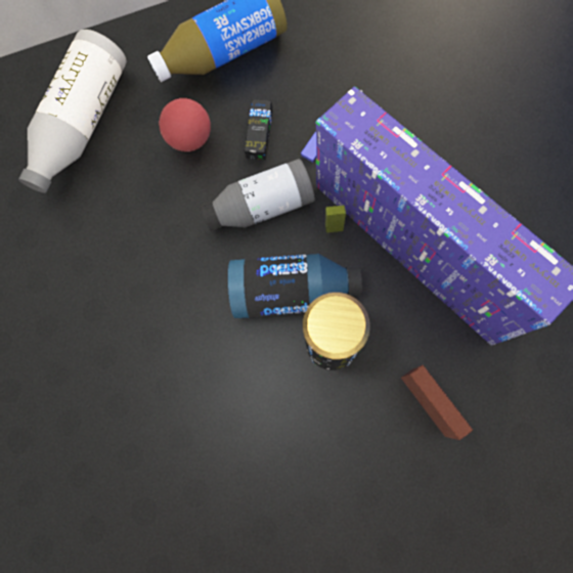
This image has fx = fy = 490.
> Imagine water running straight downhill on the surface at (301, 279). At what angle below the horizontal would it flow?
5 deg
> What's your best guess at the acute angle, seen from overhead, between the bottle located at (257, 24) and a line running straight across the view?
29 deg
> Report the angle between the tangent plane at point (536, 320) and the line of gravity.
1 deg
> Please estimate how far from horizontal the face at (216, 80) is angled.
0 deg
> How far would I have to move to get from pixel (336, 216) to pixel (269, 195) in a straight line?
7 centimeters
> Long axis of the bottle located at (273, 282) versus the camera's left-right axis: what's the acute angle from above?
3 deg
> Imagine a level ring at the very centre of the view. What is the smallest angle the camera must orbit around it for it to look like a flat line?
76 deg
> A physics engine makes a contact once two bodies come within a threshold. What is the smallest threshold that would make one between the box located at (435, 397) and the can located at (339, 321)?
5 centimeters
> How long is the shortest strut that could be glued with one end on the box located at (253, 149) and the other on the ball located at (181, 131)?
4 centimeters
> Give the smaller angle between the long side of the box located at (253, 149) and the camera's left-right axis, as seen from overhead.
83 deg
